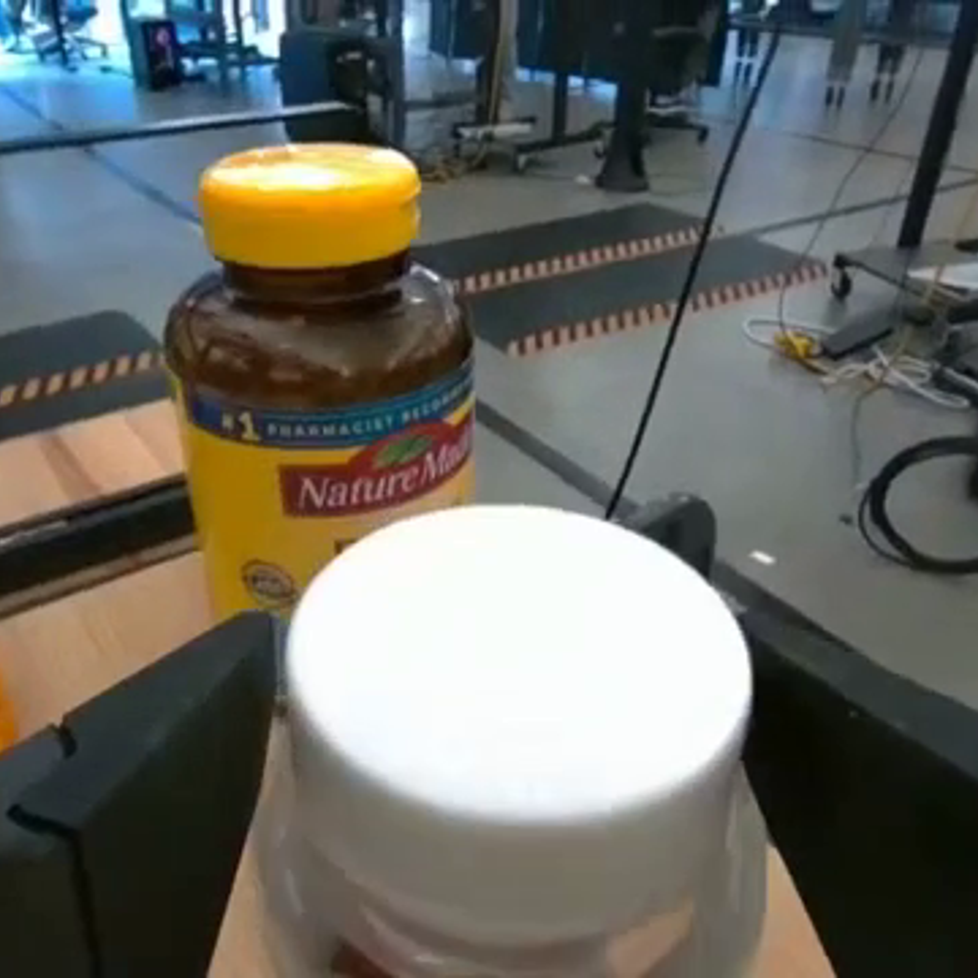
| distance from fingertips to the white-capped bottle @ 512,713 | 1.0 inches. |
